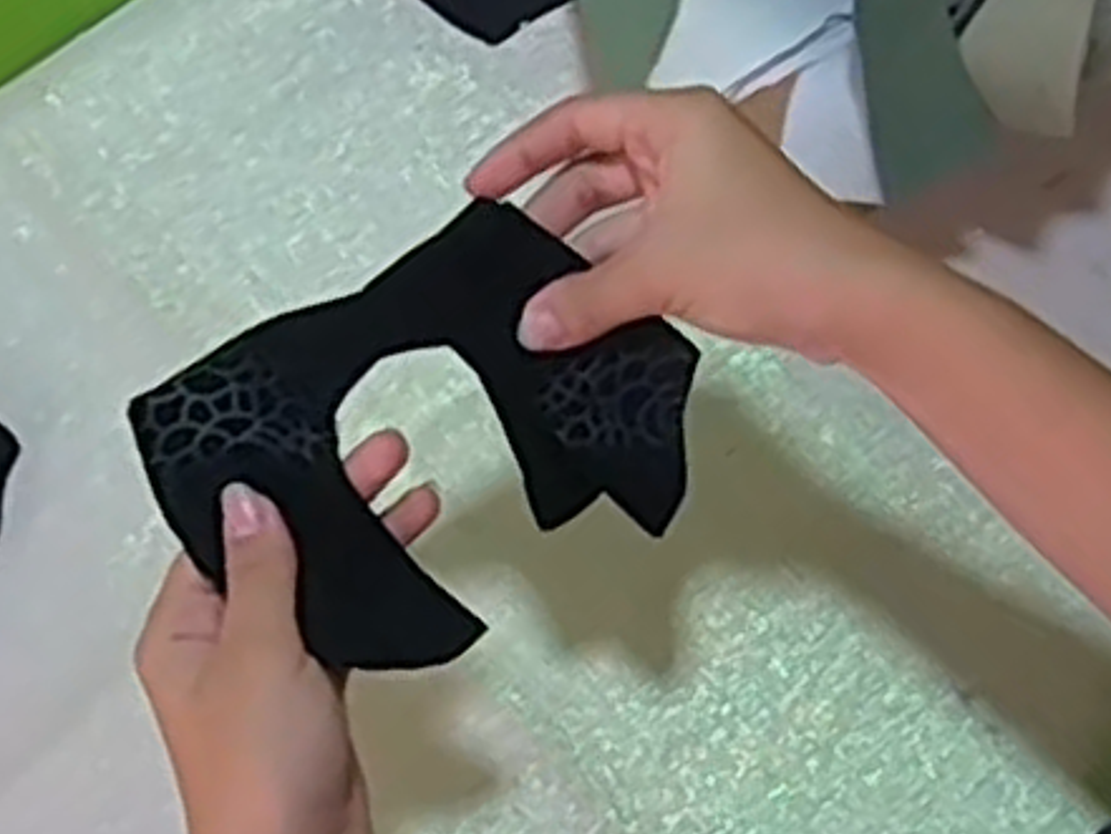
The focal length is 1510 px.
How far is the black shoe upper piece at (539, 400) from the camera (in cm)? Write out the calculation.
Edges: (214, 589), (662, 321)
True size: about 15.4 cm
Size in the image = sqrt((662 - 214)^2 + (589 - 321)^2) = 522 px
Distance = focal length * true size / size in the image = 1510 * 15.4 / 522 = 44.5 cm
